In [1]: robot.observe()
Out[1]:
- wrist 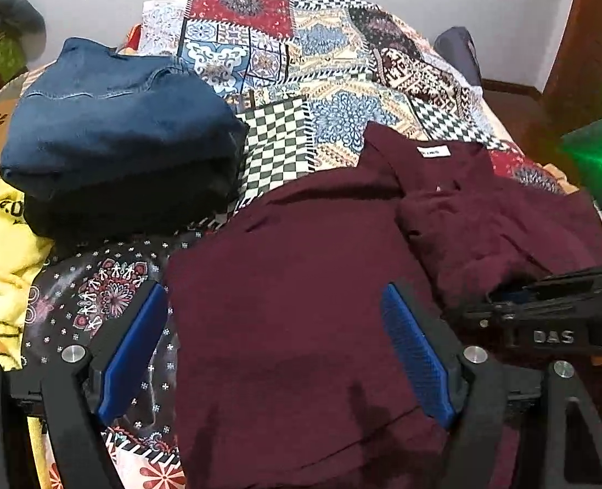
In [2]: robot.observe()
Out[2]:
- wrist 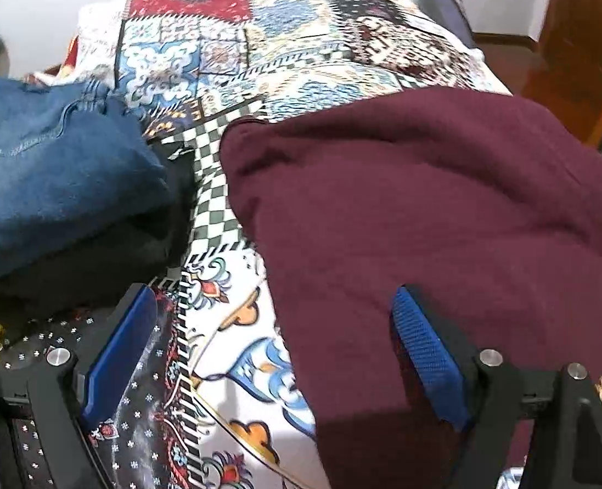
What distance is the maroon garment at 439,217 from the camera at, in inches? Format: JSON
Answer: {"estimate_in": 6.7}
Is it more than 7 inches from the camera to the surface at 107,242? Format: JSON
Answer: {"estimate": true}
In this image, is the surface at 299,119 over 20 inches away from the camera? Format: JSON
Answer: {"estimate": false}
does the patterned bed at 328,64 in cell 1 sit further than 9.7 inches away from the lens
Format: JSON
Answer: {"estimate": true}
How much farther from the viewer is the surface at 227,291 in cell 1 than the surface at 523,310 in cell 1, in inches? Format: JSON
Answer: {"estimate_in": 4.7}
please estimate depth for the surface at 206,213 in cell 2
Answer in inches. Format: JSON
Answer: {"estimate_in": 12.0}
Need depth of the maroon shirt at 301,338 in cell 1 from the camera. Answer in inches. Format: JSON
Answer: {"estimate_in": 9.0}
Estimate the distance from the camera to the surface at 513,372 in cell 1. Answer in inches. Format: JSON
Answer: {"estimate_in": 2.8}
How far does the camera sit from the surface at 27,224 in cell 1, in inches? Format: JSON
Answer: {"estimate_in": 11.6}
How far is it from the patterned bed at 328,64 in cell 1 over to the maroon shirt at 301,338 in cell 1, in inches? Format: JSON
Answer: {"estimate_in": 21.5}
